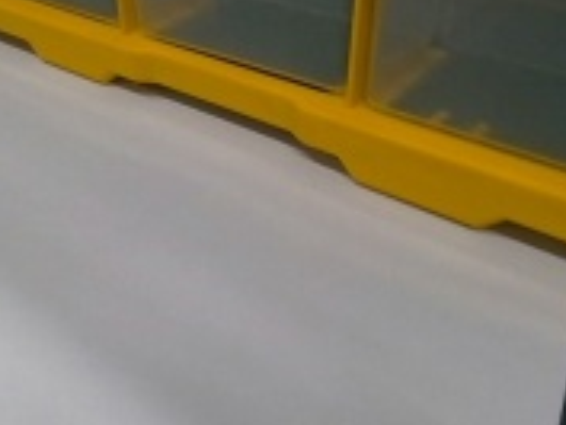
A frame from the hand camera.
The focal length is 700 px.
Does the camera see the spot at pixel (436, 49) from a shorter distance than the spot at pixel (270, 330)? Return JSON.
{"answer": false}
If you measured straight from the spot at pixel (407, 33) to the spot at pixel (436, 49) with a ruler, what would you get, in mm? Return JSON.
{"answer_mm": 11}
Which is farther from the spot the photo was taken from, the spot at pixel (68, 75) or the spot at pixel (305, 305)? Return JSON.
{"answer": "spot at pixel (68, 75)"}
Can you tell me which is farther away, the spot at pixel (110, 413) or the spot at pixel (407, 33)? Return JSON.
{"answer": "spot at pixel (407, 33)"}
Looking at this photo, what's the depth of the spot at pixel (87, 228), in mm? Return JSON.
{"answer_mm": 246}
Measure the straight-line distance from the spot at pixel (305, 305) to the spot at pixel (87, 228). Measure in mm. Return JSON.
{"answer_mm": 87}
